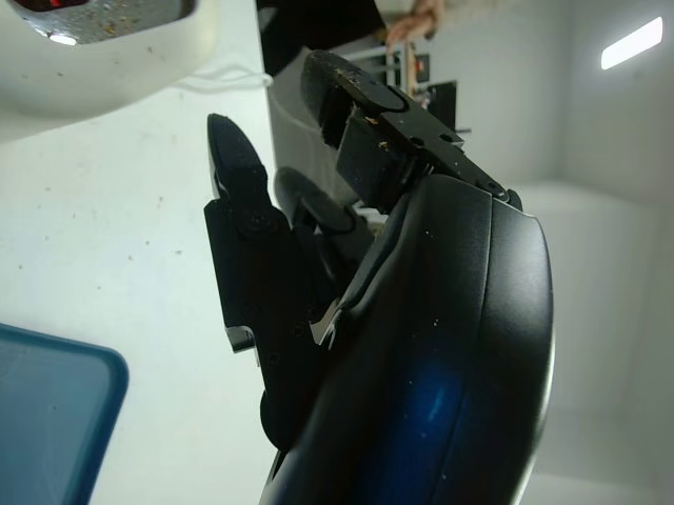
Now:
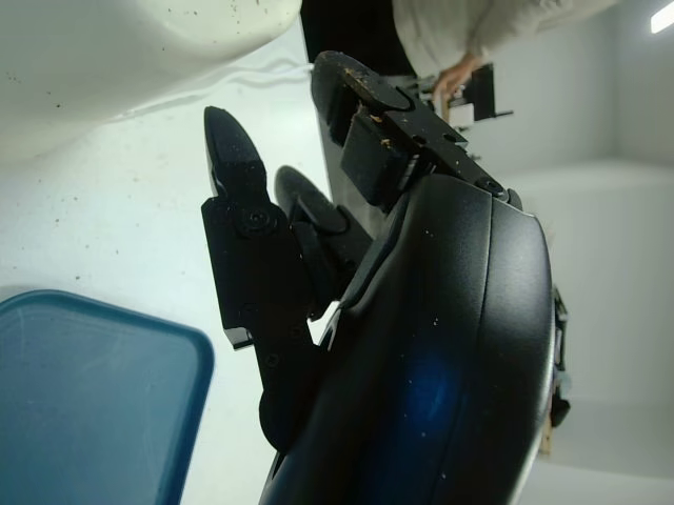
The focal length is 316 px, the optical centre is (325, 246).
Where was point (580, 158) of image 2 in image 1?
[529, 179]
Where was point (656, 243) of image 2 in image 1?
[589, 263]
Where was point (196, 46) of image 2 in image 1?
[63, 103]
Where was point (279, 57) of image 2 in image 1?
[230, 63]
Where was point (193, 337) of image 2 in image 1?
[105, 356]
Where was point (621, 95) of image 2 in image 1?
[570, 124]
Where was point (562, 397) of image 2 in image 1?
hidden
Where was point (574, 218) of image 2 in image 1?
hidden
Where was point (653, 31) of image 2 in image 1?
[603, 66]
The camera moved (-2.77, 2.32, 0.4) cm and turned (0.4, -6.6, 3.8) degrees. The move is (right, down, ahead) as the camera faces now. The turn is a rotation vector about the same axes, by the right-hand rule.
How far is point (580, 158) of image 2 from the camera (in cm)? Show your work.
Same point in image 1: (529, 179)
Lens distortion: small
Corrected for the turn = (529, 179) rotated by (-0.4, 6.6, -3.8) degrees = (579, 160)
Shift in y = 160 − 158 = 2 px, too small to triangulate
Estimated depth ≈ 294.4 cm
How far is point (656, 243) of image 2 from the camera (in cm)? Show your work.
Same point in image 1: (589, 263)
Lens distortion: too large to triangulate
Estimated depth ≈ 250.5 cm
